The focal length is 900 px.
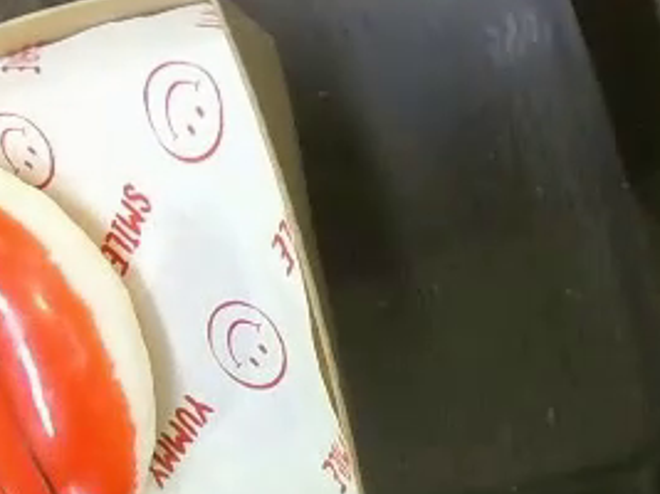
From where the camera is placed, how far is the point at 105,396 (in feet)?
0.478

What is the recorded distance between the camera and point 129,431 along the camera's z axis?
0.149m

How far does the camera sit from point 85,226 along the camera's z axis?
0.162 metres

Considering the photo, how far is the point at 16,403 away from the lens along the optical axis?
0.468ft

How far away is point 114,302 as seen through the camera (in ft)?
0.499

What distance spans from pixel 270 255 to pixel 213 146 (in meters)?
0.021

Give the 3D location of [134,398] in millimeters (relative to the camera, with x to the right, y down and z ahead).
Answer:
(-34, 26, 151)

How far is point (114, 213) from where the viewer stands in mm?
160

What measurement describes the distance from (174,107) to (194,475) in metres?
0.075

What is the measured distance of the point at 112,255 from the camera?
0.162 meters

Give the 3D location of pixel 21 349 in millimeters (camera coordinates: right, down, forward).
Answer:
(-51, 16, 141)

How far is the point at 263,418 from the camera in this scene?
0.553 feet

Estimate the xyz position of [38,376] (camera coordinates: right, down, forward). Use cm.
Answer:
(-4.8, 2.1, 14.1)

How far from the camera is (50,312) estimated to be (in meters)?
0.142
